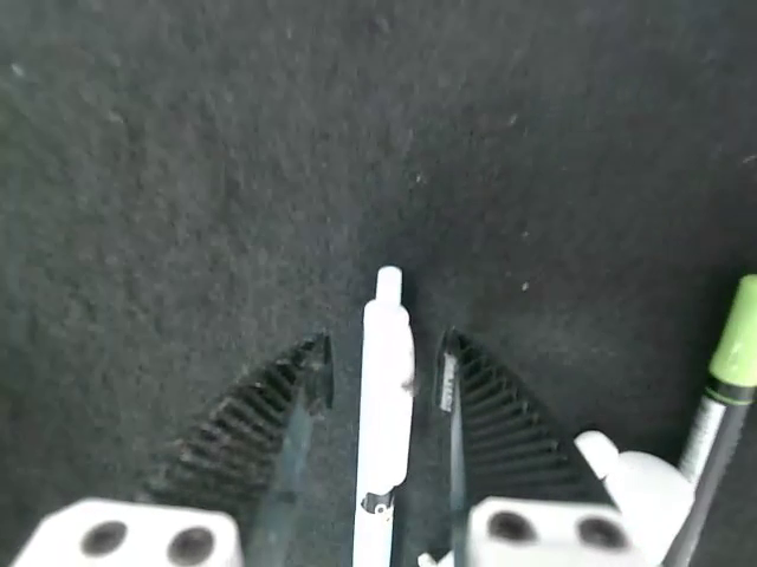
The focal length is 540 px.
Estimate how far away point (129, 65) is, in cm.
11.8
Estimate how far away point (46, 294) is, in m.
0.14
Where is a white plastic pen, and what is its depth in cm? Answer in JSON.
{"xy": [387, 391], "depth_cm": 12.6}
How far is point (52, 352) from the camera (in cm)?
14.8
